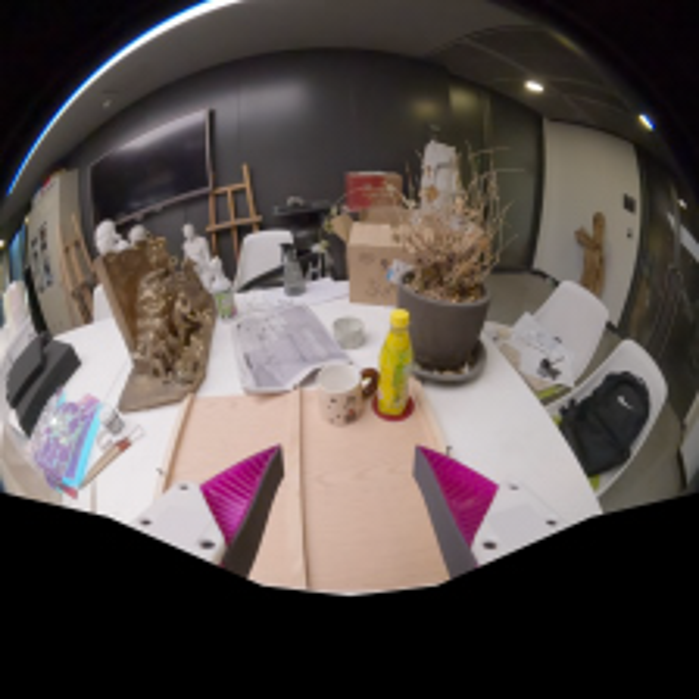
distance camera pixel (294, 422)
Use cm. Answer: Around 52.7 cm.
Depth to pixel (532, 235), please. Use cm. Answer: It's roughly 304.0 cm from the lens.
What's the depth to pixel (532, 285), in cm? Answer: Somewhere near 303.0 cm.
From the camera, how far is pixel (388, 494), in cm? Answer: Roughly 41.4 cm.
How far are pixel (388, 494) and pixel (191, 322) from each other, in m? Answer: Around 0.740 m, point to point.
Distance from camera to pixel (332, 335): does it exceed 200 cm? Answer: No
